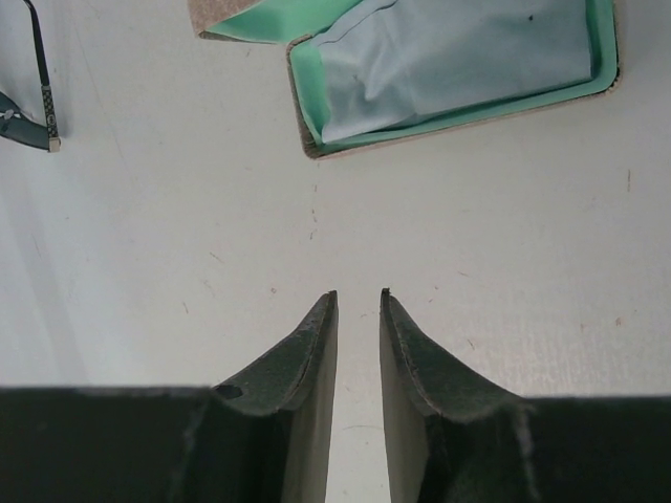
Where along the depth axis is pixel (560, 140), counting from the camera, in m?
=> 0.202 m
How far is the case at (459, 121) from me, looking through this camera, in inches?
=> 8.6 in
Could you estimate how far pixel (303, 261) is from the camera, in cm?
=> 30.5 cm
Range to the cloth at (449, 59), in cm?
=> 21.5 cm
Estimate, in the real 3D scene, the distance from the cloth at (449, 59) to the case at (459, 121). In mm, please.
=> 30 mm
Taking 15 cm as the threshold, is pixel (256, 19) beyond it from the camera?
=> yes
